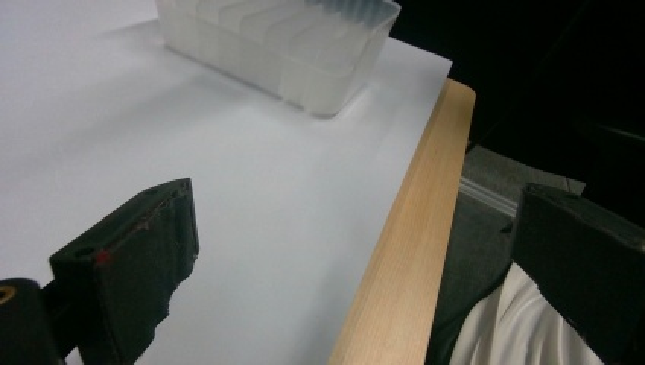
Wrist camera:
camera depth of pixel [186, 75] (cm): 33.3
range offset pixel [125, 32] behind pixel [543, 212] (cm): 28.8
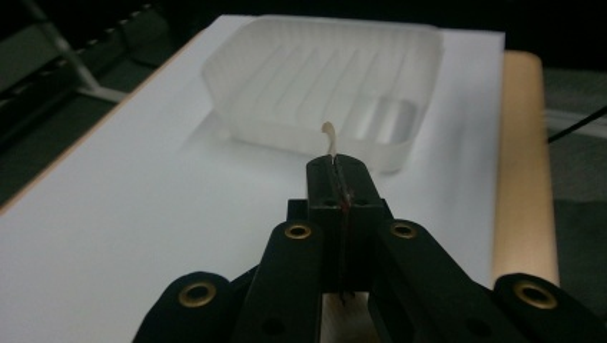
camera depth of pixel [327, 176] (cm): 9.5
range offset pixel [82, 99] behind pixel [119, 200] (cm): 129.3
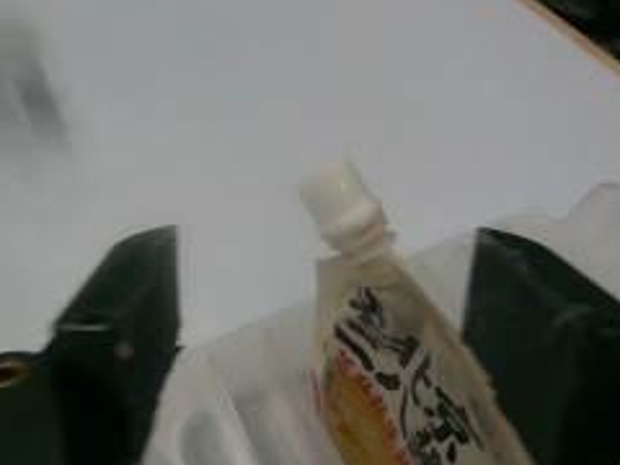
camera depth of pixel [362, 127] (cm): 41.0
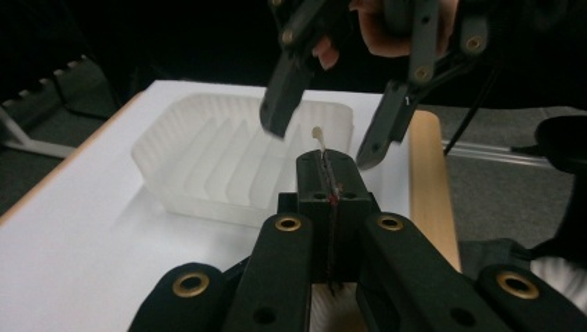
camera depth of pixel [126, 93] (cm): 151.6
